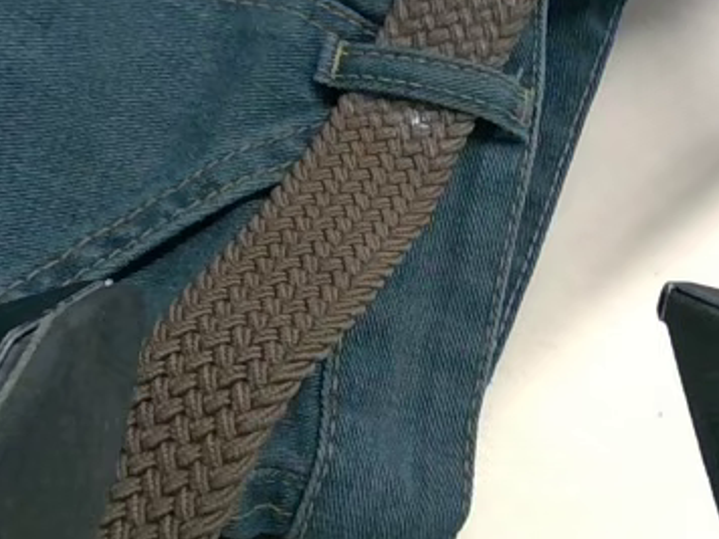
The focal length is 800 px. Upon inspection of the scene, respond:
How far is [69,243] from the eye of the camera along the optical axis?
167 mm

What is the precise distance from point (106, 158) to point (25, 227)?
0.88 inches

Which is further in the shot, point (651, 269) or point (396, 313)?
point (651, 269)

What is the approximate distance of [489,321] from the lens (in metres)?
0.18

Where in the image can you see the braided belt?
[305,319]

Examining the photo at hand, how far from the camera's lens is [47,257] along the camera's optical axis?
0.540ft

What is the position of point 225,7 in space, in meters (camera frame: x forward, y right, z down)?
(0.188, -0.032, -0.062)

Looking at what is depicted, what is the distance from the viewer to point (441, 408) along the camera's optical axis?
0.17 meters

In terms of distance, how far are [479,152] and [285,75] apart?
0.05 metres

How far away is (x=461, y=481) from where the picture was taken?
16.5cm

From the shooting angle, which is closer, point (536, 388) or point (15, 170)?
point (15, 170)

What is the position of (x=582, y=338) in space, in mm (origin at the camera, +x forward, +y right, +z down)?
(217, 60, 19)

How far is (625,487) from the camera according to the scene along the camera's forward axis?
215mm

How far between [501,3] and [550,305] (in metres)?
0.08

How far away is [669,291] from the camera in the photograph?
0.337 ft

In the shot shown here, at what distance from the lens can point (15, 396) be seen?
0.219 ft

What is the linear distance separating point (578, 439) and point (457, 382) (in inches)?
2.31
